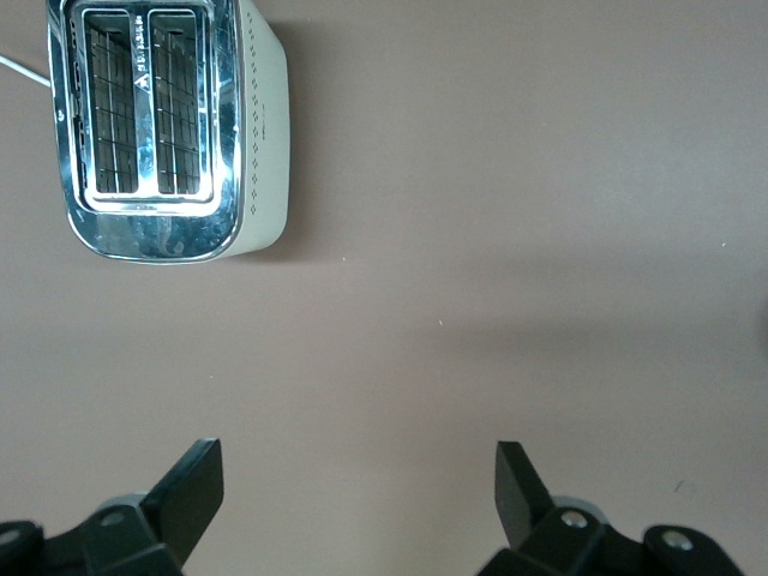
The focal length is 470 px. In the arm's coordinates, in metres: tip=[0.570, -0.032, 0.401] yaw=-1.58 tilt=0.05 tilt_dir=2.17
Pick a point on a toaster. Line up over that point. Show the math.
Toaster: pixel (168, 125)
Where the gripper would land: (392, 306)
Error right in the picture ≈ -0.183 m
Error up in the picture ≈ 0.181 m
Picture right, in the arm's axes = (cos(yaw), sin(yaw)) = (cos(-1.58), sin(-1.58)) = (-0.009, -1.000)
Picture up, in the arm's axes = (-sin(yaw), cos(yaw)) = (1.000, -0.009)
Move = error right × picture right + error up × picture up = -0.183 × (-0.009, -1.000) + 0.181 × (1.000, -0.009) = (0.183, 0.181) m
Target = tip + move = (0.570, -0.032) + (0.183, 0.181) = (0.753, 0.149) m
Length of the move = √(0.183² + 0.181²) = 0.257 m
Lined up already (within 0.02 m)? 0.257 ≥ 0.02, so no
